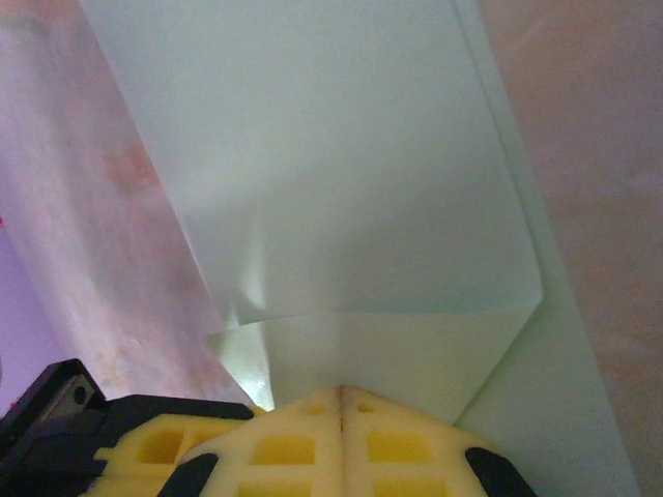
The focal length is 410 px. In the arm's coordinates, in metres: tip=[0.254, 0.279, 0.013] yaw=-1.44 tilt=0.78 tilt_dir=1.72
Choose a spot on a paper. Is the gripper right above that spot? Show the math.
Paper: pixel (321, 137)
Spot straight below the gripper: (350, 400)
Offset right in the image: about -0.005 m
Offset up in the image: about 0.060 m
Image right, in the arm's axes = (cos(yaw), sin(yaw)) = (cos(-1.44), sin(-1.44)) = (0.130, -0.991)
Image up, in the arm's axes = (-sin(yaw), cos(yaw)) = (0.991, 0.130)
Move = offset right * image right + offset up * image up = -0.005 * (0.130, -0.991) + 0.060 * (0.991, 0.130) = (0.059, 0.013) m
Goal = tip + move = (0.254, 0.279) + (0.059, 0.013) = (0.313, 0.292) m
Distance to move = sqrt(0.059^2 + 0.013^2) = 0.060 m
Lined up (within 0.02 m)? 0.060 >= 0.02, so no
